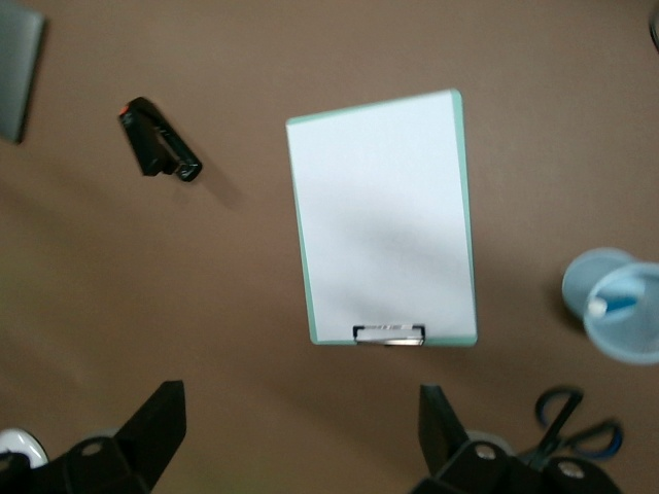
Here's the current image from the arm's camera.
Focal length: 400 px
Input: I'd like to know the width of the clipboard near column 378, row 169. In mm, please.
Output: 219mm.
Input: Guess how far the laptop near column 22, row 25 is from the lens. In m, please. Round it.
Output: 0.63m.
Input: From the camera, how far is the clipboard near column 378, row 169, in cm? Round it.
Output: 50cm.
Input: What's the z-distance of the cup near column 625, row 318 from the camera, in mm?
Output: 436mm.
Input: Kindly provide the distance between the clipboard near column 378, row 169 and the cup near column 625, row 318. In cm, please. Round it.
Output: 33cm.
